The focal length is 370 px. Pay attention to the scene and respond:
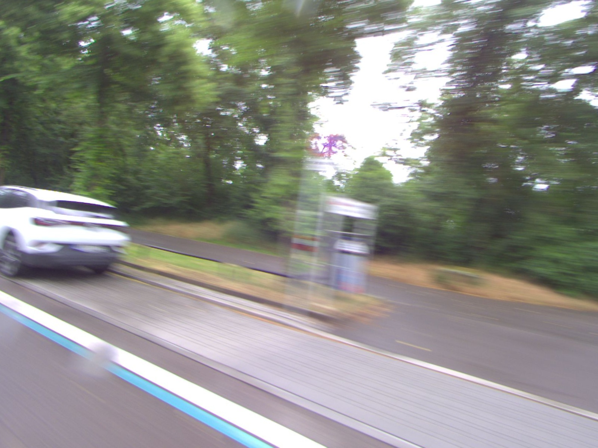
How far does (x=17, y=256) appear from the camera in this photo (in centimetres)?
666

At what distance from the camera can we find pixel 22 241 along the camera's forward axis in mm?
6690

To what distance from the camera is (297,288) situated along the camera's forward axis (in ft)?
25.0

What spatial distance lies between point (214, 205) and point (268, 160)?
4.36 meters

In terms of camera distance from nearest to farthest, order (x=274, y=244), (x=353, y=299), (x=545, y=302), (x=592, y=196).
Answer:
(x=353, y=299) → (x=545, y=302) → (x=592, y=196) → (x=274, y=244)

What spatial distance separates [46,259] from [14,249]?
74 cm

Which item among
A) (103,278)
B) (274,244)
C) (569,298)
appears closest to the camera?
(103,278)

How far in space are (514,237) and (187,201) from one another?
48.5ft

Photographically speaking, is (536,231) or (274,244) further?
(274,244)

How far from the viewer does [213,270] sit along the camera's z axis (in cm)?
888

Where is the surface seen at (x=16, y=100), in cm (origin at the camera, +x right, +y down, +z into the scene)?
(-1222, -514, 1680)

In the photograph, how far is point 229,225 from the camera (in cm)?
1710

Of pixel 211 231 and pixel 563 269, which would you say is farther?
pixel 211 231

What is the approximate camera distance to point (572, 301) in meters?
9.93

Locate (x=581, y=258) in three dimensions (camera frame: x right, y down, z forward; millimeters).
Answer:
(8309, 983, 10413)

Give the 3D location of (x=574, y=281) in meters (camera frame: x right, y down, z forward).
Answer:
(8.00, 1.60, 10.26)

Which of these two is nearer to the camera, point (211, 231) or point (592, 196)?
point (592, 196)

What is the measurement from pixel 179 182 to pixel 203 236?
536 centimetres

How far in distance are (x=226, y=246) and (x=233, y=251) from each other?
1297 millimetres

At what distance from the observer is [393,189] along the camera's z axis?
12.4 metres

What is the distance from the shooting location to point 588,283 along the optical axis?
1001 cm

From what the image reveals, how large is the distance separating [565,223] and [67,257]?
13.6 meters

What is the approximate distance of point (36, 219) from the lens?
674 centimetres
